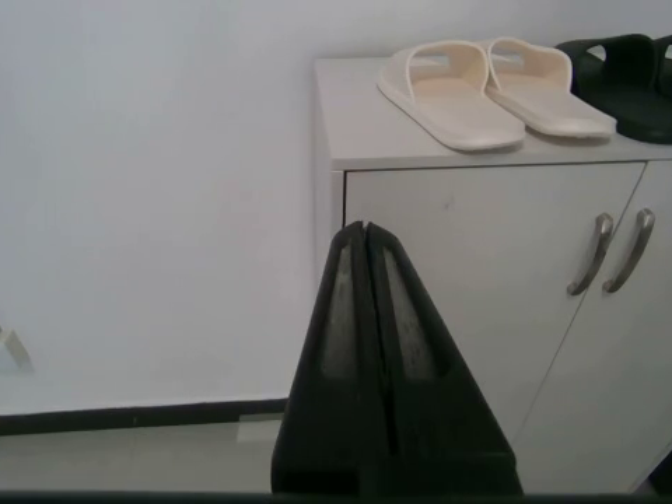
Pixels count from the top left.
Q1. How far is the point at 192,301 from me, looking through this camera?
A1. Roughly 68.8 cm from the viewpoint.

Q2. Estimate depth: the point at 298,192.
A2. About 59.8 cm.

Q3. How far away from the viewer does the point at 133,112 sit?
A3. I'd say 51.9 cm.

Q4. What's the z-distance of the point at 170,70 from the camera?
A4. Its depth is about 49.9 cm.

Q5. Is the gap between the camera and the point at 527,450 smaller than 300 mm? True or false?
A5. false

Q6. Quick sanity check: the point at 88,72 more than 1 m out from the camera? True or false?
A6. false

